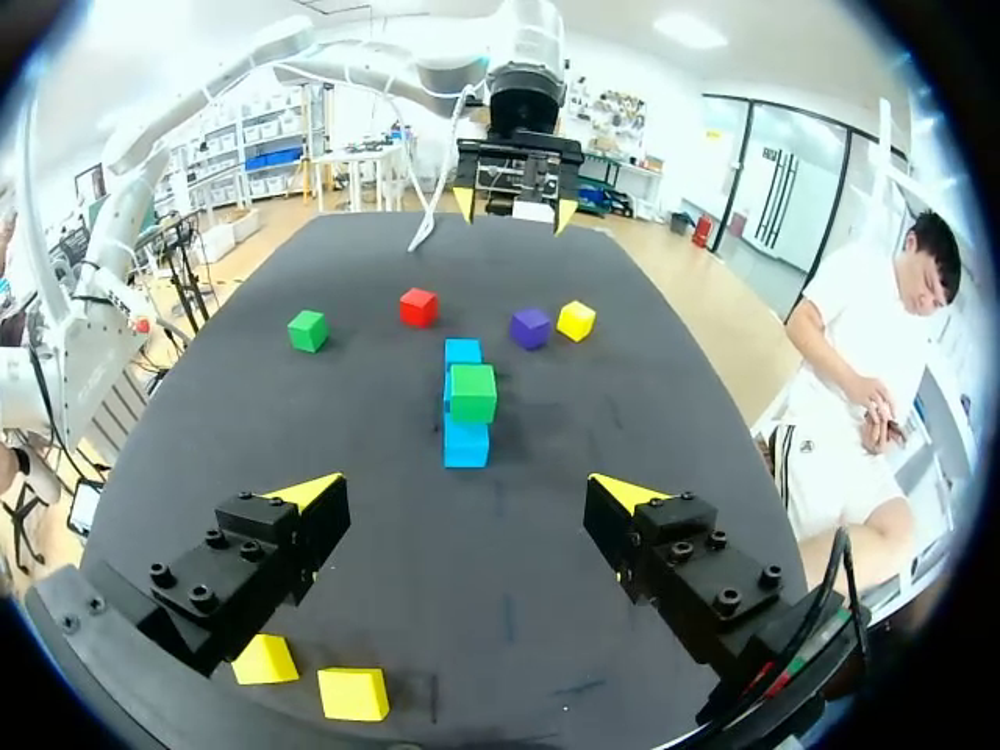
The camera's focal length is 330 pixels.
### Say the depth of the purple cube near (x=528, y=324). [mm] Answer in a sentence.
The purple cube near (x=528, y=324) is at a depth of 331 mm.

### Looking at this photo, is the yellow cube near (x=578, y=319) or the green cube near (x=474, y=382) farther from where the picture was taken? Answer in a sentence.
Between the yellow cube near (x=578, y=319) and the green cube near (x=474, y=382), the object deeper in the scene is the yellow cube.

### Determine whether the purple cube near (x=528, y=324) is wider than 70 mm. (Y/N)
N

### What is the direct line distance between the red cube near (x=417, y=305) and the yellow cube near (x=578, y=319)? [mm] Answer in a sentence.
The vector from the red cube near (x=417, y=305) to the yellow cube near (x=578, y=319) has a length of 175 mm.

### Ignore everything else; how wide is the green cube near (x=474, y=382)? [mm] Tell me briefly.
The green cube near (x=474, y=382) has a width of 29 mm.

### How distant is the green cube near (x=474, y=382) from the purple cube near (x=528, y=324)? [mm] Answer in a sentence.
The vector from the purple cube near (x=528, y=324) to the green cube near (x=474, y=382) has a length of 133 mm.

